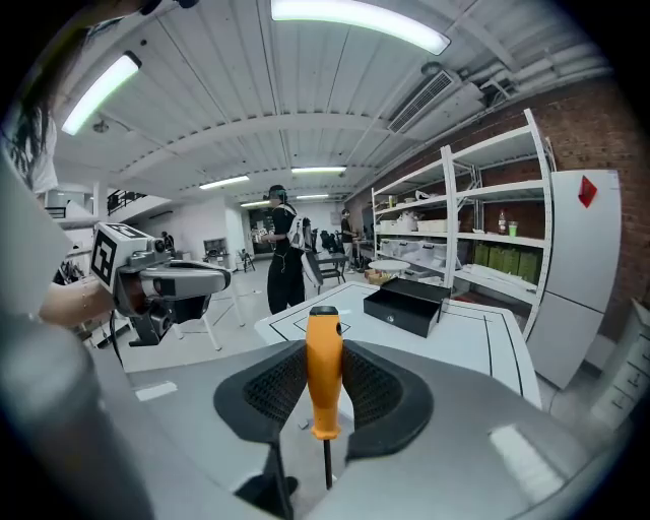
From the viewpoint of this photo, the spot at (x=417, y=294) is 1.6 ft away.
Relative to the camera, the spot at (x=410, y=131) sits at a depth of 5.8 ft.
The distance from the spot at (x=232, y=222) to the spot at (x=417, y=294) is 20.1 ft.
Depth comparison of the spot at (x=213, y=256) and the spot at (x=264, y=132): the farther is the spot at (x=213, y=256).
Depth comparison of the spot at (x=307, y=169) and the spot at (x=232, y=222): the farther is the spot at (x=232, y=222).
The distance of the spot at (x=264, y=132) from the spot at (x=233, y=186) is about 9.3 ft.
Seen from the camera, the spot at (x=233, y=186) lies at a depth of 13.8 ft.
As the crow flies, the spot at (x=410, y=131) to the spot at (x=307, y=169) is 7.2 ft.
